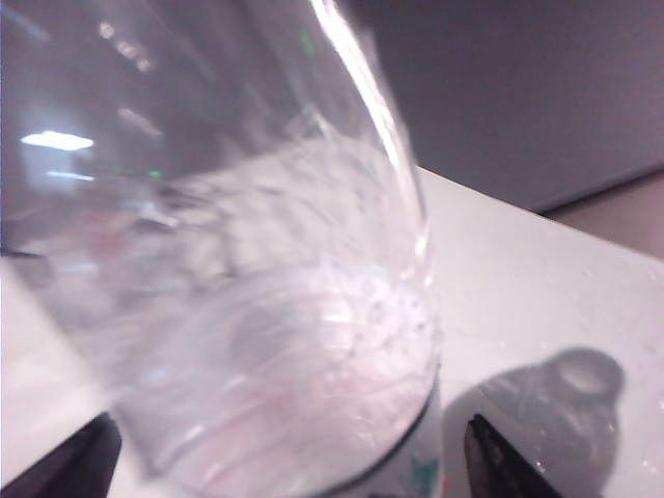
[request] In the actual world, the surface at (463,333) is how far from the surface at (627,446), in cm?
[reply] 10
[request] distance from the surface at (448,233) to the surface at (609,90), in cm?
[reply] 170
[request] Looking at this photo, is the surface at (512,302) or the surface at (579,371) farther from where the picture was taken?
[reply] surface at (512,302)
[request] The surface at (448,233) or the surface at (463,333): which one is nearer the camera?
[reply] surface at (463,333)
